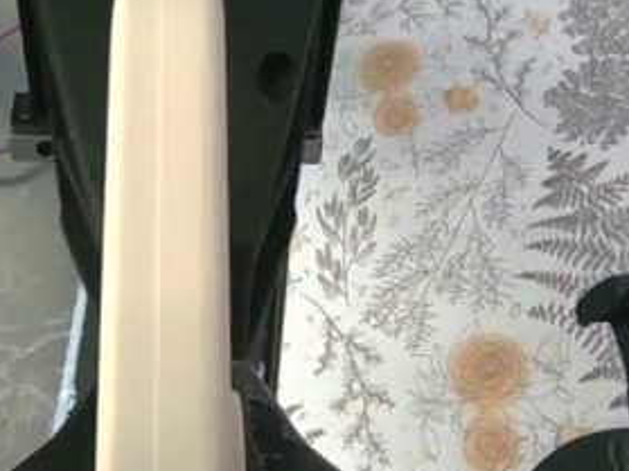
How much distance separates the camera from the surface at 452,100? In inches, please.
~23.9 inches

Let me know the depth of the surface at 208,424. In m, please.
~0.095 meters

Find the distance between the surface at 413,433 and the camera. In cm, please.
~51.2 centimeters

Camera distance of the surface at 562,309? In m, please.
~0.525 meters

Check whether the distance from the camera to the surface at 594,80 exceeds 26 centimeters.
yes

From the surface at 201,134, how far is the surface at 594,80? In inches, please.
~20.3 inches

